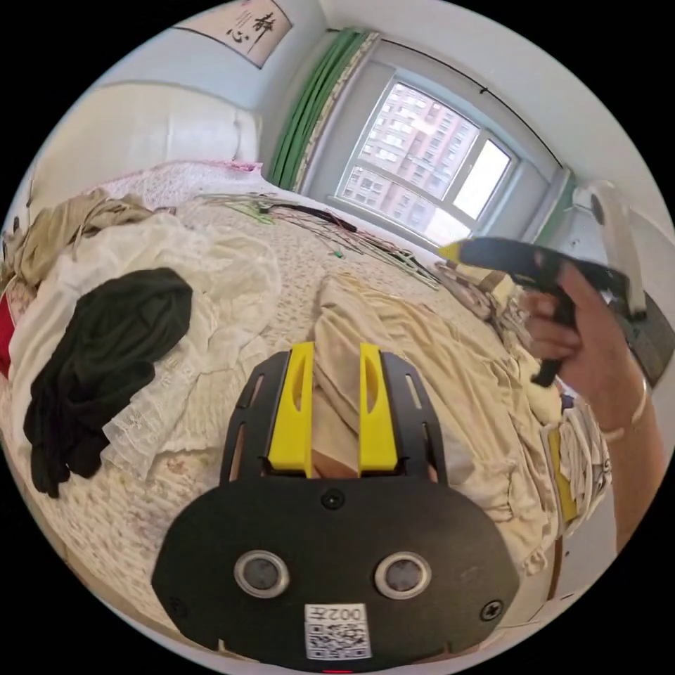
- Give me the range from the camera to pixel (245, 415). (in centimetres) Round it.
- Approximately 7 cm
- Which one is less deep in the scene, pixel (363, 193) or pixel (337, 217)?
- Pixel (337, 217)
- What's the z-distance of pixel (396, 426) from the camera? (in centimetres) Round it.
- Approximately 7 cm
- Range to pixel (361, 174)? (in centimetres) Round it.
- Approximately 159 cm
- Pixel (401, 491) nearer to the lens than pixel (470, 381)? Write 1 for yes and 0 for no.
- 1
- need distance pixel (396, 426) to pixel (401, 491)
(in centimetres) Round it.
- Approximately 3 cm
